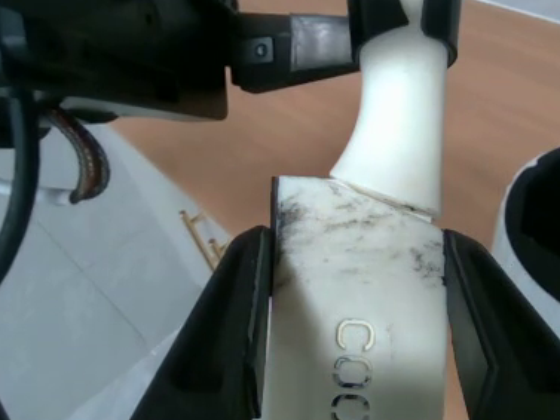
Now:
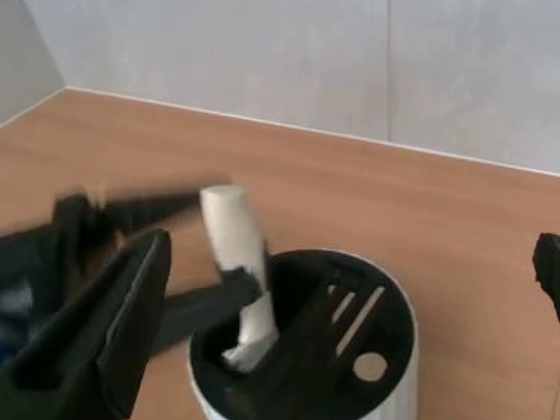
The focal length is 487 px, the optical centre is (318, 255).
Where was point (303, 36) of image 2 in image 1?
out of view
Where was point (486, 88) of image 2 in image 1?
out of view
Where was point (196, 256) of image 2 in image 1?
hidden
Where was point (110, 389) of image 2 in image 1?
on the gripper
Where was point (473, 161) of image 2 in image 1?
out of view
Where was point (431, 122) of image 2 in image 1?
out of view
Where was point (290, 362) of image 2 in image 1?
out of view
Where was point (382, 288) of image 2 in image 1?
out of view
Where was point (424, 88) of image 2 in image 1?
out of view
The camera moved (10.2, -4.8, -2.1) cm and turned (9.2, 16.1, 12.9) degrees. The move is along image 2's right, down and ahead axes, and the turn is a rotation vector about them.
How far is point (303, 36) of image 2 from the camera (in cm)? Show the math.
In image 1: out of view, so can't triangulate
Depth by eye ≈ 76.0 cm
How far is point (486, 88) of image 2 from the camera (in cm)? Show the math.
In image 1: out of view, so can't triangulate
Depth by eye ≈ 68.3 cm
